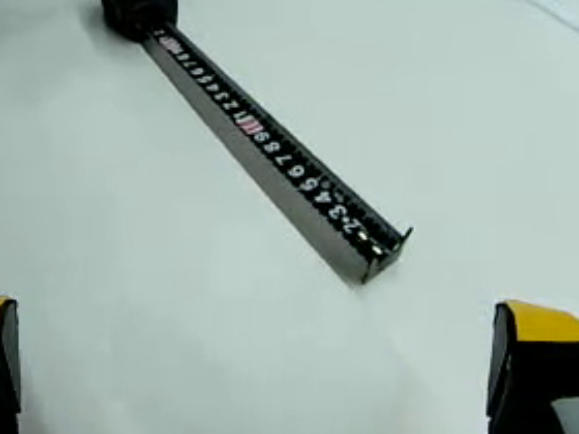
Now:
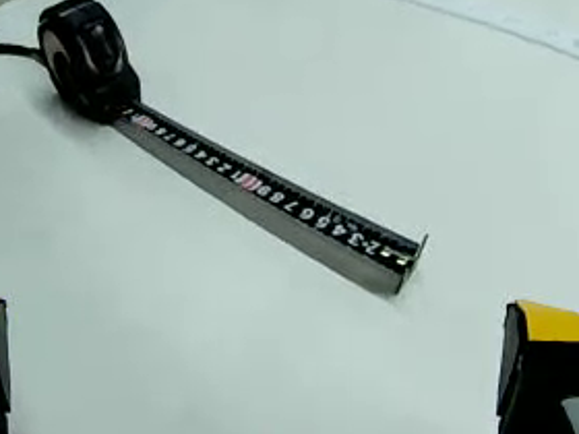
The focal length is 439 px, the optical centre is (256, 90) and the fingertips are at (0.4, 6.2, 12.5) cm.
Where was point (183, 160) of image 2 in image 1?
[195, 90]
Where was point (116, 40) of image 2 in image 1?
out of view
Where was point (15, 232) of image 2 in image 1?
[19, 130]
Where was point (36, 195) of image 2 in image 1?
[48, 98]
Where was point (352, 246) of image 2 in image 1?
[330, 219]
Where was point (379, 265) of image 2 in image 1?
[352, 247]
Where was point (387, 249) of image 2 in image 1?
[366, 232]
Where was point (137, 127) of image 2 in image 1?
[163, 49]
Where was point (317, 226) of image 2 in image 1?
[302, 187]
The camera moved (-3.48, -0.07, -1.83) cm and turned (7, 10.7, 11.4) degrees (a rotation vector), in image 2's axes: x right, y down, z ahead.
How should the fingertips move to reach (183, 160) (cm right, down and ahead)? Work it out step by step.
Same point in image 1: (195, 90)
Lens distortion: small
Corrected for the turn = (195, 90) rotated by (-7, -10.7, -11.4) degrees = (114, 166)
Disparity in x = 114 - 183 = -69 px
Pixels from centre = 114 - 256 = -142 px
Depth = (focal length * move right - pixels from centre * move ahead) / disparity = (439 * (-3.48) - (-142) * (-1.83)) / (-69) = (-1527.72 - 259.86) / (-69) = -1787.58 / (-69) = 25.9 cm
Right of the camera = (x - centre x) * depth / focal length = (183 - 256) * 25.9 / 439 = -4.3 cm
Down from the camera = (y - centre y) * depth / focal length = (160 - 90) * 25.9 / 439 = 4.1 cm
From the fingertips = (right, down, depth) - fingertips = (-4.3, 4.1, 25.9) - (0.4, 6.2, 12.5) = (-4.7, -2.1, 13.4) cm
Is that point where the fingertips would close? no
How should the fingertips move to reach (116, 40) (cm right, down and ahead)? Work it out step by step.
Same point in image 1: out of view, so can't triangulate
Depth by eye: about 30.5 cm
Right of the camera: about -10.1 cm
Down from the camera: about -3.6 cm
From the fingertips = (right, down, depth) - fingertips = (-10.1, -3.6, 30.5) - (0.4, 6.2, 12.5) = (-10.5, -9.8, 18.0) cm
Is that point where the fingertips would close? no
